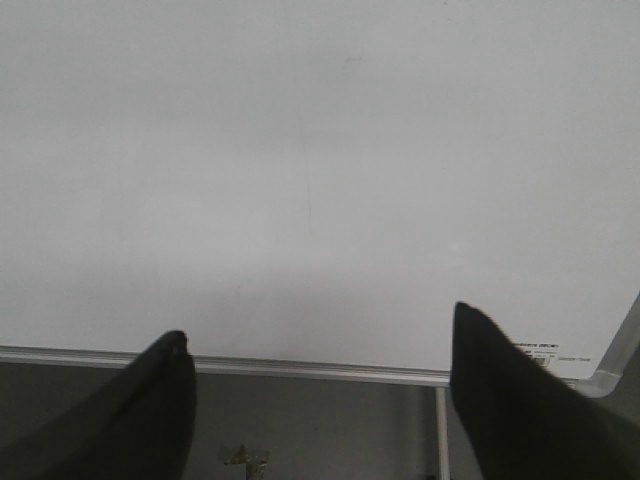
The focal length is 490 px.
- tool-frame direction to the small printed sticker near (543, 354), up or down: Down
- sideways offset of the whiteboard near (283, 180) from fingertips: Left: 2.3 cm
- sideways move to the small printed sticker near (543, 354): Right: 17.3 cm
